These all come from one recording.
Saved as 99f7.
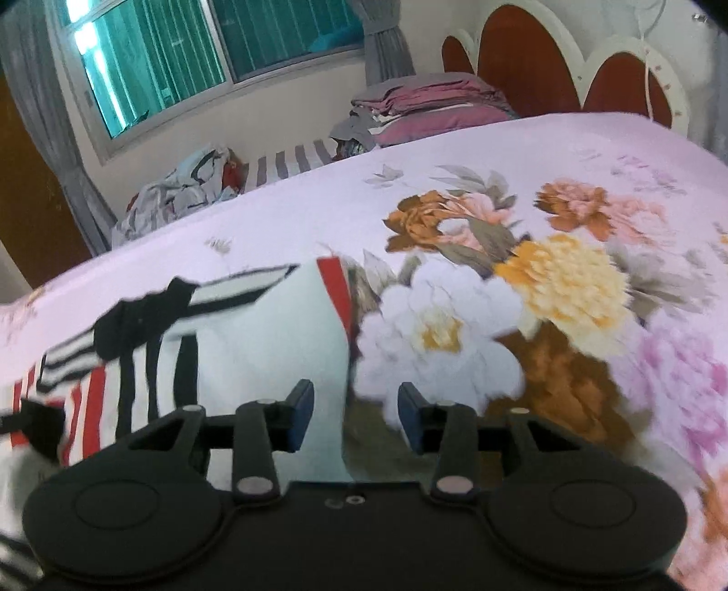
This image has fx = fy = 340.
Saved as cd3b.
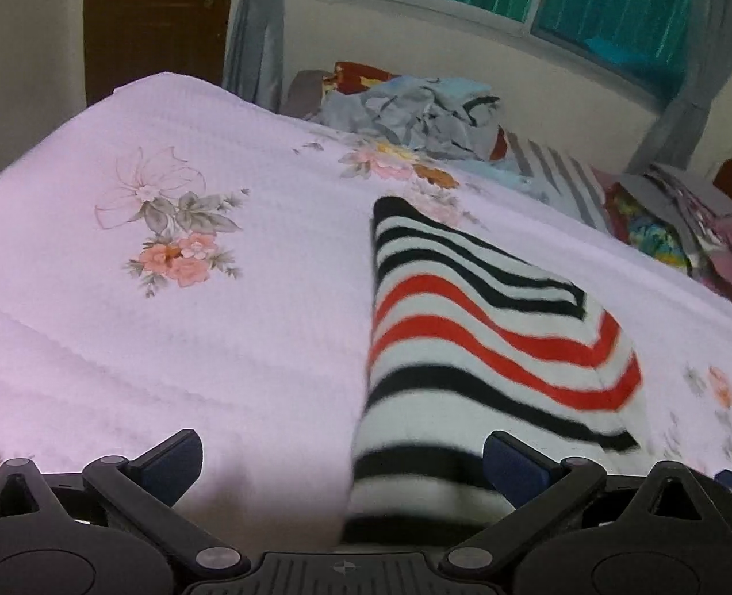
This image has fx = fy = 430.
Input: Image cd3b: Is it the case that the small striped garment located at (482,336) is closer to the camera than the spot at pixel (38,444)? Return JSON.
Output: {"value": false}
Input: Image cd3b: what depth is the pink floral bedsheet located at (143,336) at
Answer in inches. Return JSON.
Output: {"value_in": 9.6}
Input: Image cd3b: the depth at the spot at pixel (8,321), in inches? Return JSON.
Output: {"value_in": 8.5}
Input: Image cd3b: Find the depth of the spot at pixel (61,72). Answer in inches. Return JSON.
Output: {"value_in": 61.8}
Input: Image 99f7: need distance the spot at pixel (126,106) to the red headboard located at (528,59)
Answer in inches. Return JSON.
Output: {"value_in": 80.3}
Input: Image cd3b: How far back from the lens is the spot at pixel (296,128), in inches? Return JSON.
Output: {"value_in": 18.9}
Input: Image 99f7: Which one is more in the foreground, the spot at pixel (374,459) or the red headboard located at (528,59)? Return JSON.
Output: {"value": "spot at pixel (374,459)"}
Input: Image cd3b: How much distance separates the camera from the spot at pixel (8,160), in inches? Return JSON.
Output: {"value_in": 57.2}
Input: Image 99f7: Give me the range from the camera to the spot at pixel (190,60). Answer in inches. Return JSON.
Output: {"value_in": 51.5}
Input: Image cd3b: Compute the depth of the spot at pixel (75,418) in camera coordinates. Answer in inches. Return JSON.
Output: {"value_in": 7.6}
